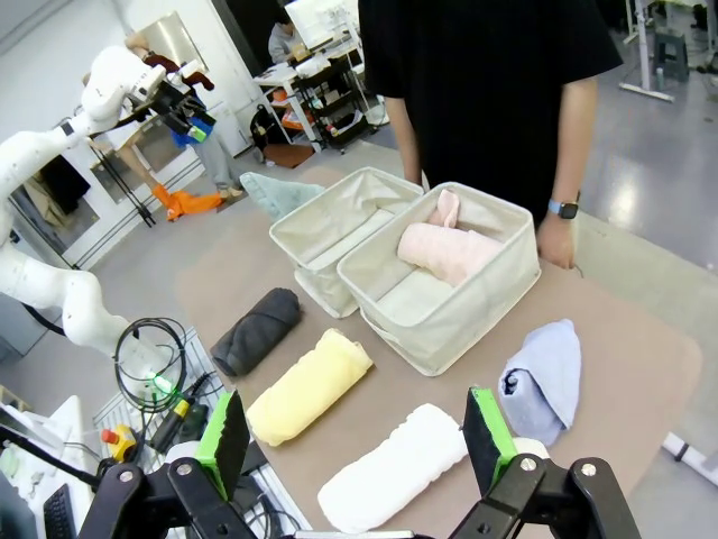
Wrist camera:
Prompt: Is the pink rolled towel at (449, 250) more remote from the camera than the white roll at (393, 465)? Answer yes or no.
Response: Yes.

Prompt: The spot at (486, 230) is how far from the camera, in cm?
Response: About 72.2 cm.

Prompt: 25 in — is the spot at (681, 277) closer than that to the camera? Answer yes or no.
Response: No.

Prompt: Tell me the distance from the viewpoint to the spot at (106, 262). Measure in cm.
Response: About 380.4 cm.

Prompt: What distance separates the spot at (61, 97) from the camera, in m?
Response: About 2.995 m.

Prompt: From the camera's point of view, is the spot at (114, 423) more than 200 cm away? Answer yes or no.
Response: No.

